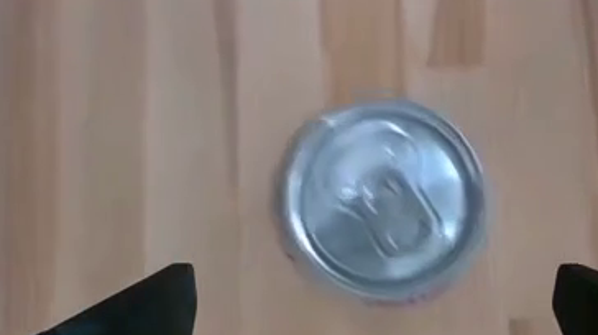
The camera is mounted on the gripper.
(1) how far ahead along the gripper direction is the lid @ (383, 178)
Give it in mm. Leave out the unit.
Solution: 41
